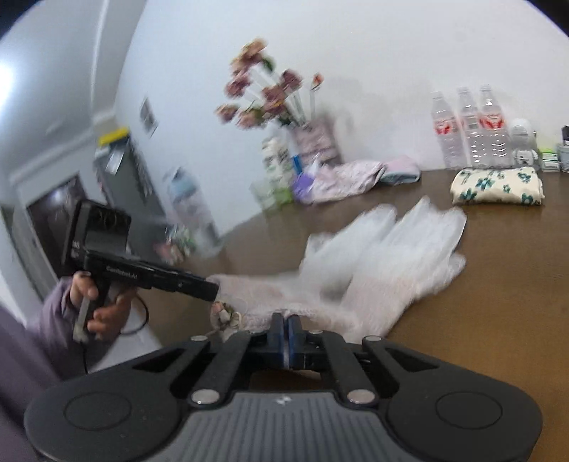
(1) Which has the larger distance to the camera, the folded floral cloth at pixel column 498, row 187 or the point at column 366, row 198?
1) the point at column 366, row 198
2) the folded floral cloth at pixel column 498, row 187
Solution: 1
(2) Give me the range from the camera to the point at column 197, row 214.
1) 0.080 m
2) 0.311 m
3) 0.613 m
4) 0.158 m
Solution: 3
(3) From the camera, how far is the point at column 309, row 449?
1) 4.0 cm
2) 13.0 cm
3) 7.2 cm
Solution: 1
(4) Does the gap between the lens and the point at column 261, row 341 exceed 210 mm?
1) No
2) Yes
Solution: 1
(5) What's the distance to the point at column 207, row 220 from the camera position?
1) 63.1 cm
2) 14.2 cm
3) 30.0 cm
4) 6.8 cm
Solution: 1
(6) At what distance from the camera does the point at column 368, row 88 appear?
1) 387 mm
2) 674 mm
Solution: 2
